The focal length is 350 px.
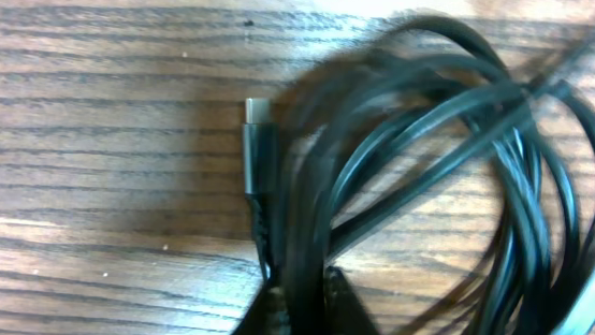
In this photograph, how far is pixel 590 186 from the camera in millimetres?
125

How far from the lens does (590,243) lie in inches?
4.99

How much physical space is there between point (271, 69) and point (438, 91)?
0.054m

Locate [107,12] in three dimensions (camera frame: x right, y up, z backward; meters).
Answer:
(-0.053, 0.043, -0.099)

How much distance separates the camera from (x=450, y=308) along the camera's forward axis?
0.415 ft

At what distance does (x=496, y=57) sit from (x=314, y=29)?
0.204 feet

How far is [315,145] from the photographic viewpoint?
0.358ft

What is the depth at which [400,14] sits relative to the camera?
0.108 meters

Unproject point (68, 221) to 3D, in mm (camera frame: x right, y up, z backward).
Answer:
(-68, -16, -106)

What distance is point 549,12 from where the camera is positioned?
0.370 feet

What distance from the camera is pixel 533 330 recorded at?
123 mm

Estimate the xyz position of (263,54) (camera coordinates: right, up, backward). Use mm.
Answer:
(-10, 34, -105)

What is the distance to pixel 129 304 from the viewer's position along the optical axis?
4.42 inches

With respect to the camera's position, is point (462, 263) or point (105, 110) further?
point (462, 263)

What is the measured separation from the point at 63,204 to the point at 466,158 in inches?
5.01

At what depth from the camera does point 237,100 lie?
0.349 feet

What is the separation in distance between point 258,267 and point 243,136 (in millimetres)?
43

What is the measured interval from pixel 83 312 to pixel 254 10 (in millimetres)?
106

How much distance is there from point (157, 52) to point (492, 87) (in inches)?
4.14
